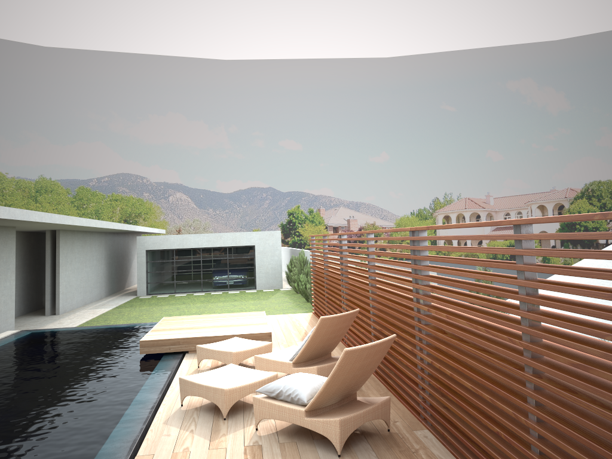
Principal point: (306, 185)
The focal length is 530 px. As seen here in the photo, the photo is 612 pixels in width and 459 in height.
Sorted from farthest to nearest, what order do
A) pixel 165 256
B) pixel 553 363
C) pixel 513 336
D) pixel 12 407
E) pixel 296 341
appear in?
pixel 165 256 > pixel 296 341 > pixel 12 407 > pixel 513 336 > pixel 553 363

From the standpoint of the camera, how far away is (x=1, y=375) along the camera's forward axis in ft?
23.7

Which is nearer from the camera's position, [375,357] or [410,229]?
[375,357]

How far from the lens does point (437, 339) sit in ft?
14.5

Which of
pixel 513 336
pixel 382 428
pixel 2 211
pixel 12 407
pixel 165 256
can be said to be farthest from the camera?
pixel 165 256

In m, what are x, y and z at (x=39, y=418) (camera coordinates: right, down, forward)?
(-2.68, 2.34, 5.31)

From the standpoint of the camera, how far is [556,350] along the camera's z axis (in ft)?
8.90

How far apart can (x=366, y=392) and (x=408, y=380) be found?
0.78m

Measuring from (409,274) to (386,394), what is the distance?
5.07ft

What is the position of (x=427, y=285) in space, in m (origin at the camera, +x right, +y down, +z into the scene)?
(1.07, 0.88, 4.63)

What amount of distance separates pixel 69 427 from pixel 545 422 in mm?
4259

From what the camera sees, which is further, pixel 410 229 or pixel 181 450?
pixel 410 229

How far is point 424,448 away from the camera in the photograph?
414 cm

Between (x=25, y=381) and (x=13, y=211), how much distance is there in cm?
573

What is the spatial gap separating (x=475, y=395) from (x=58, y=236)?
18.1 meters

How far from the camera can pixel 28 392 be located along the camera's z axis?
6.29m

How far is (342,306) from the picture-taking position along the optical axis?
8.24 meters

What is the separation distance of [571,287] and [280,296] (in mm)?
19986

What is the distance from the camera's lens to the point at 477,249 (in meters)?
3.48

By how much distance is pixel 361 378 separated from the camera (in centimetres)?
454

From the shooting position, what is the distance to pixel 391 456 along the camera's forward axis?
13.2 feet

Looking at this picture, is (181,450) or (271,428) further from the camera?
(271,428)

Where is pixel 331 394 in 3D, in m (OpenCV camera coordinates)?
(0.21, 1.71, 4.33)
